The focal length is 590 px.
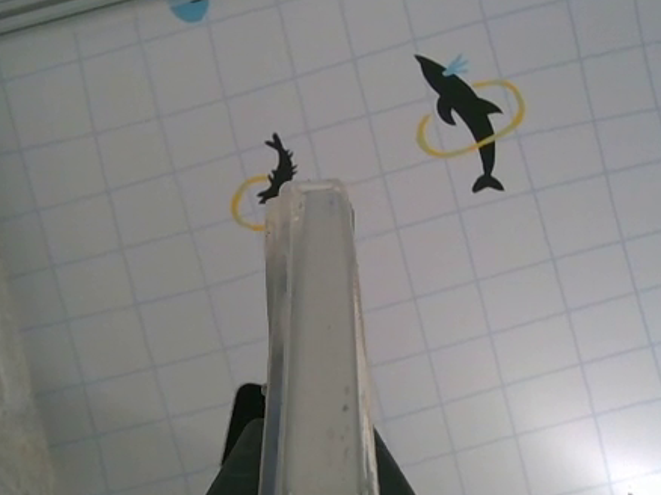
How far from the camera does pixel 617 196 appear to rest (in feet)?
2.411

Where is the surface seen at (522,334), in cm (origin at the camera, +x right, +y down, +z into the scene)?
(23.3, 10.5, 72.9)

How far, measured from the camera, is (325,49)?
0.714 metres

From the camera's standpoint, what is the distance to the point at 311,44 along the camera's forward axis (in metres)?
0.713

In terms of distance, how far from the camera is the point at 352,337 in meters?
0.077

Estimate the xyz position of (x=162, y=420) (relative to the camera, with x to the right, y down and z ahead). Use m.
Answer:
(-0.203, 0.208, 0.703)

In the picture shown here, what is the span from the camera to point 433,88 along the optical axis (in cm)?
72.2

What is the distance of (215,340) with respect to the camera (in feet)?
2.319

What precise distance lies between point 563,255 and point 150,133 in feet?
1.713

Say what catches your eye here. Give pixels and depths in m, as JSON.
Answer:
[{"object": "phone", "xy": [314, 365], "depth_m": 0.073}]

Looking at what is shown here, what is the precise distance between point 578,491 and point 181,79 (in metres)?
0.695

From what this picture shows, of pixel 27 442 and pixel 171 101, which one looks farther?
pixel 171 101

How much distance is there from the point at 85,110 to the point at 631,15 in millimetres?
675

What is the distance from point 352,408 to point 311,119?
0.667 metres

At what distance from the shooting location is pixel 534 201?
0.729 metres

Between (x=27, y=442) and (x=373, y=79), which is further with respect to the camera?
(x=373, y=79)

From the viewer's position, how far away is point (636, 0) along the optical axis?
2.412ft
